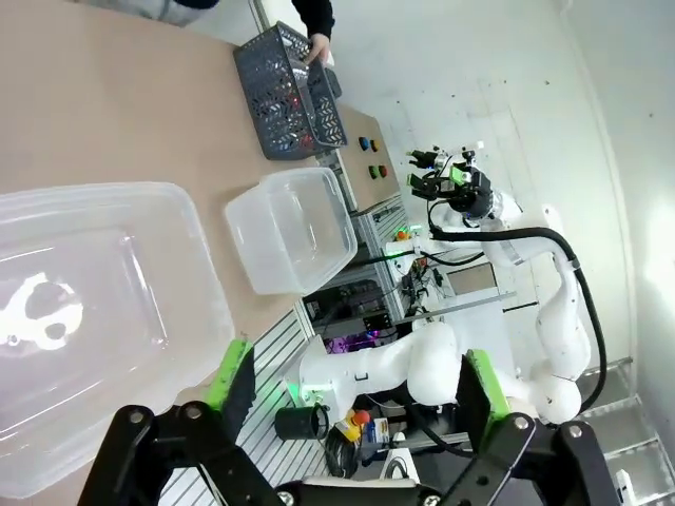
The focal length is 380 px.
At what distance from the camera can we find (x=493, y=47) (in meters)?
2.146

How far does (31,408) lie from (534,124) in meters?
2.763

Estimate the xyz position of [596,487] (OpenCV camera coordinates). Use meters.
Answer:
(0.064, 0.054, 0.063)

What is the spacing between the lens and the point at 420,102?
2.380 m

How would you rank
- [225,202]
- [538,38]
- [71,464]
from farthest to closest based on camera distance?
[538,38], [225,202], [71,464]

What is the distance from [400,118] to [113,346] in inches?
94.83

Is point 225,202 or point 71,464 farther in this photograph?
point 225,202

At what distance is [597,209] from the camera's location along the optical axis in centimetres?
220.1

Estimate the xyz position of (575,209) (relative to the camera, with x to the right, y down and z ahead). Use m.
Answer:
(1.696, -0.358, 2.242)

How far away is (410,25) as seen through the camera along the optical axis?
2.244 metres

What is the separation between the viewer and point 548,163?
2.228m

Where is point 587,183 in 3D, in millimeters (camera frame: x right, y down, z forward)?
(1787, -534, 2182)

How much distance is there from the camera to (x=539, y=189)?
228.0 cm

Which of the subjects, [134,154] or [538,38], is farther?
[538,38]

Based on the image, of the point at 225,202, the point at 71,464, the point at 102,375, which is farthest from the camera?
the point at 225,202

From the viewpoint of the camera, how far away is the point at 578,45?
1954 mm

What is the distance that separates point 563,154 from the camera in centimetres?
218.8

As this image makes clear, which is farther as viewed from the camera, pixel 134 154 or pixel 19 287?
pixel 134 154

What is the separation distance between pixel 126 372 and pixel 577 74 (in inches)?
114.27

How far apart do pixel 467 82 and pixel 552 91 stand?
604mm

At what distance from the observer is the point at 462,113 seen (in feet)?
7.604

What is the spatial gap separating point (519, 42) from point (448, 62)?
1.782 feet

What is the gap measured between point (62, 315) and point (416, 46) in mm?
2605
